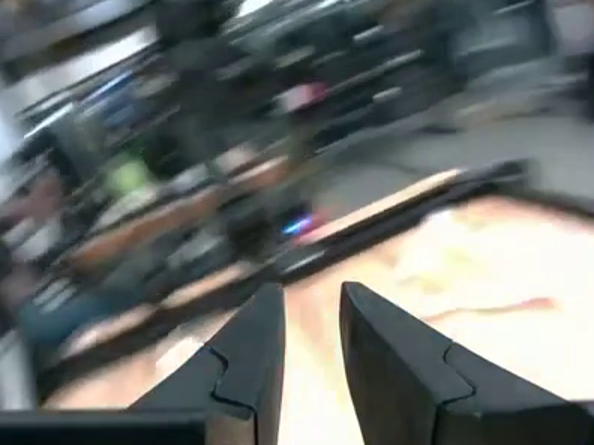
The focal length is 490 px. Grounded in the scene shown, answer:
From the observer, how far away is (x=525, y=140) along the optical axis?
11.803ft

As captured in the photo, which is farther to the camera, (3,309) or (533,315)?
(3,309)

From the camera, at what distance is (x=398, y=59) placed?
14.912 ft

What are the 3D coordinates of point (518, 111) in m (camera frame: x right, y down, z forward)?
(1.867, -0.939, 4.237)

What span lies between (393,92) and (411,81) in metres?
0.20

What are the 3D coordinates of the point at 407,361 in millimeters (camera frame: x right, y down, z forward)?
(16, 21, 74)

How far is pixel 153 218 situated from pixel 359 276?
116.7 centimetres

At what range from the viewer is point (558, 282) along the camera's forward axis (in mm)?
496

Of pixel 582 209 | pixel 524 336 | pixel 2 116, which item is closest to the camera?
pixel 524 336

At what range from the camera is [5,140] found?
275.3 cm

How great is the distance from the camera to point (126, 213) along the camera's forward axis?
184.1 cm

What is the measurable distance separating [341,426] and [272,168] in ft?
4.53

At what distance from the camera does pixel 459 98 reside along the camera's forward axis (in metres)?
4.65

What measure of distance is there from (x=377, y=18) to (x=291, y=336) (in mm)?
4355

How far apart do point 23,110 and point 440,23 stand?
3.60 m

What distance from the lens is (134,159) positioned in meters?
1.94

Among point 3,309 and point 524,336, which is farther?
point 3,309

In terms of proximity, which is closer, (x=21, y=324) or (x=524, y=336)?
(x=524, y=336)

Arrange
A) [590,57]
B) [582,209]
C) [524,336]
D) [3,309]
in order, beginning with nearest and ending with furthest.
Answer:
[524,336] < [582,209] < [3,309] < [590,57]

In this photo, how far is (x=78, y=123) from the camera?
2.43m

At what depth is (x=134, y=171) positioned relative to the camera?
76.36 inches

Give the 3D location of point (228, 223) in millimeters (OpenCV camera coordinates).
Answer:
(-98, 2, 697)

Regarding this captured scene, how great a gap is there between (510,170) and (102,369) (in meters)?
0.68
